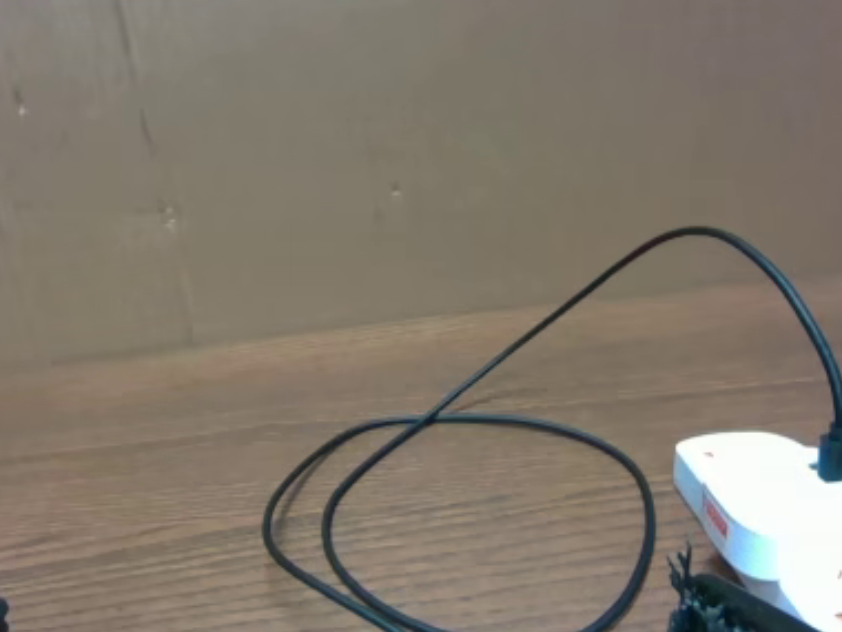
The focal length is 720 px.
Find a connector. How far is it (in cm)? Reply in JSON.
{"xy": [838, 449], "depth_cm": 28.3}
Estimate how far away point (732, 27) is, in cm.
52.9
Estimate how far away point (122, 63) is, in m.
0.557
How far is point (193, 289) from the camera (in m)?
0.631
